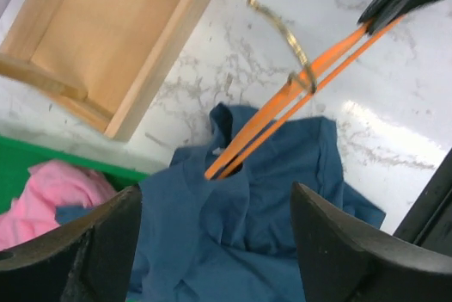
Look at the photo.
how far left-right is the pink garment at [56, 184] relative to the hand
[1] left 23.1 cm [2] right 23.1 cm
[1] left 23.1 cm
how much further forward from the fingertips to the pink garment
[1] 18.8 cm [2] 40.1 cm [3] 8.8 cm [4] 4.1 cm
[1] 18.8 cm
